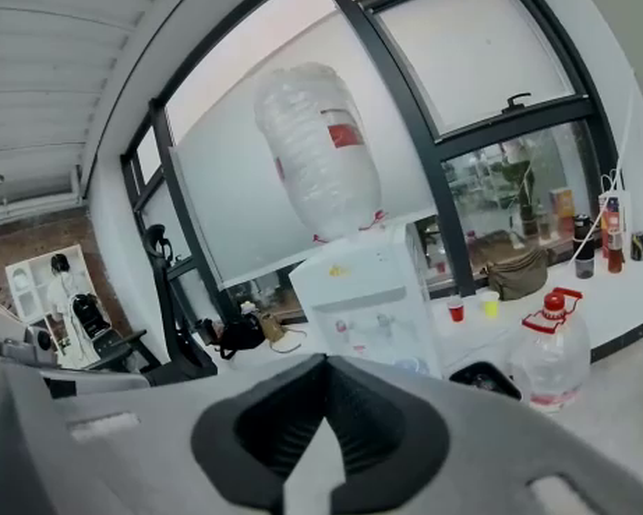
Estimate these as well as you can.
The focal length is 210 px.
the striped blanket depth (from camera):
not found
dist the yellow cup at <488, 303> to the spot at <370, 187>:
0.658 m
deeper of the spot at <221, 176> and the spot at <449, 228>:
the spot at <221, 176>
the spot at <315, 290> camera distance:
0.518 m
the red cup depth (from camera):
0.741 m
